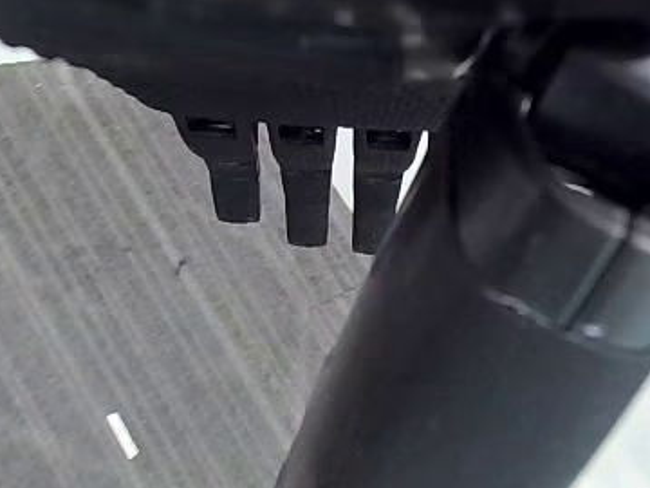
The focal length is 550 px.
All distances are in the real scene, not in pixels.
The spot at (295, 344) from the spot at (499, 483), distance? Tell me briefly.
0.691 meters
Is the spot at (295, 344) more than 1.1 meters from where the picture was taken? Write 1 for yes and 0 for no.
0
Need depth of the spot at (139, 217) from the camera. Tell me briefly.
It's about 0.753 meters away.
Quick one: the spot at (46, 369) nearer the lens than the spot at (499, 483)? Write 1 for yes and 0 for no.
0
What's the z-distance of the spot at (376, 409) from the camera? Tell me briefly.
0.061 meters, roughly.
Estimate the distance from the camera to the spot at (297, 223). Tell me briefly.
I'd estimate 0.183 meters.
